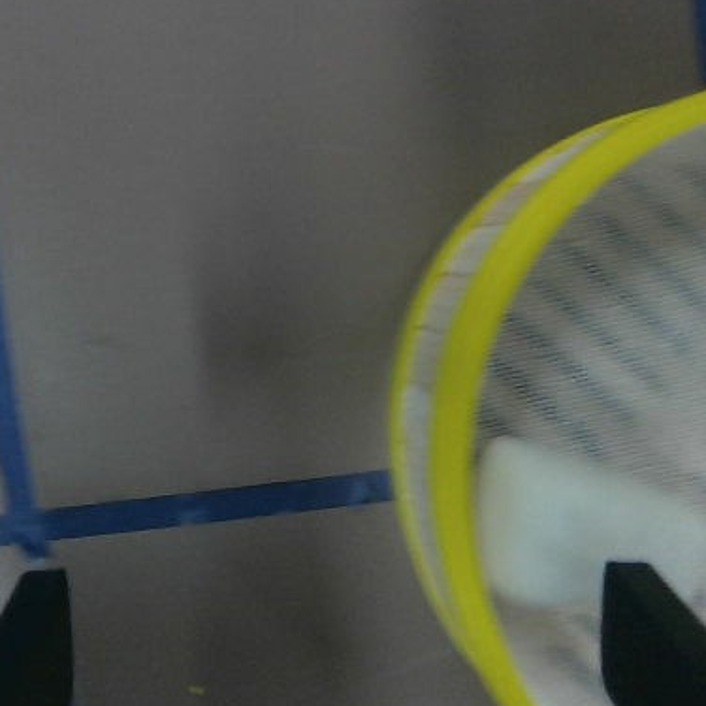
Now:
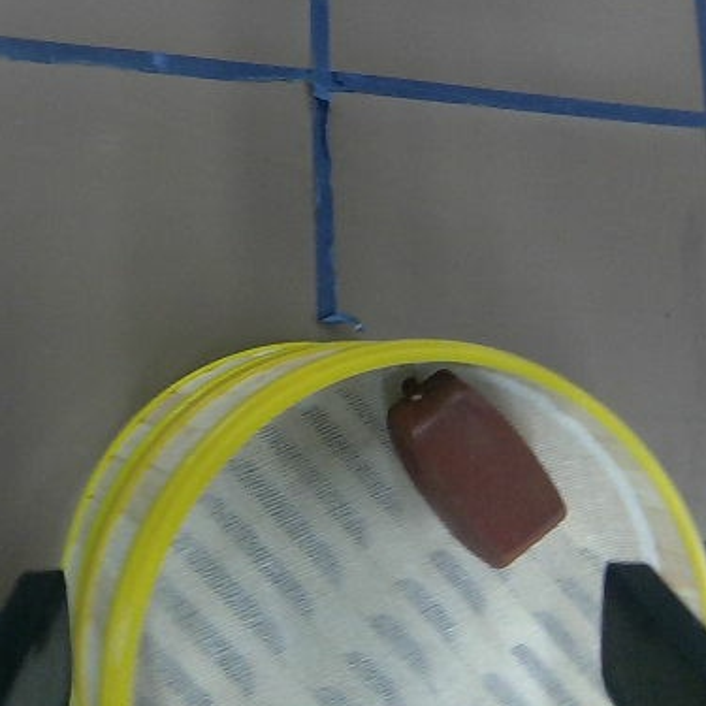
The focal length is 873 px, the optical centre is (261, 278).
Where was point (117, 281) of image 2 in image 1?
[422, 50]
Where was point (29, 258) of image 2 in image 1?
[305, 33]
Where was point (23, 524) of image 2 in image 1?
[338, 369]
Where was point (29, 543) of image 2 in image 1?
[348, 392]
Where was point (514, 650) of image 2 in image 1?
out of view
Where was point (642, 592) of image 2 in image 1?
on the gripper
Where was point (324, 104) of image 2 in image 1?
out of view
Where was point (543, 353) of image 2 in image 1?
out of view
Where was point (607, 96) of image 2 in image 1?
out of view
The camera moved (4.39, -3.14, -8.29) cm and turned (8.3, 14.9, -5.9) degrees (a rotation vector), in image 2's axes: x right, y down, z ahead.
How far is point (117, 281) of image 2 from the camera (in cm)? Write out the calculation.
In image 1: (422, 50)
Lens distortion: small
Corrected for the turn = (422, 50) rotated by (-8.3, -14.9, 5.9) degrees = (207, 189)
Shift in y = 189 − 281 = -92 px
Pixels from centre = 189 − 278 = -89 px
Depth = (focal length × move down − pixels from centre × move ahead) / shift = (873 × (-3.14) − (-89) × (-8.29)) / (-92) = (-2741.22 − 737.81) / (-92) = -3479.03 / (-92) = 37.8 cm
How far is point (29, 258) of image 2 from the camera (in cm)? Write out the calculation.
In image 1: (305, 33)
Lens distortion: small
Corrected for the turn = (305, 33) rotated by (-8.3, -14.9, 5.9) degrees = (96, 156)
Shift in y = 156 − 258 = -102 px
Pixels from centre = 156 − 278 = -122 px
Depth = (focal length × move down − pixels from centre × move ahead) / shift = (873 × (-3.14) − (-122) × (-8.29)) / (-102) = (-2741.22 − 1011.38) / (-102) = -3752.6 / (-102) = 36.8 cm
